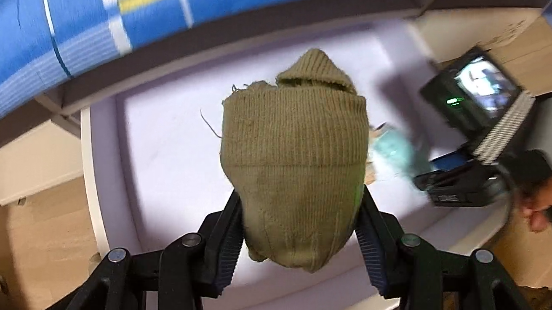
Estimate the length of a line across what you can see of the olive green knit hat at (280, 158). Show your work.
True span ~ 5.2 cm
Opposite edges: (220, 156), (366, 163)
Span in the image = sqrt((366 - 220)**2 + (163 - 156)**2) = 146 px
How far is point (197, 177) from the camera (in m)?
0.31
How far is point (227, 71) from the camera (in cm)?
37.0
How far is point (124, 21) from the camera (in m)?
0.10
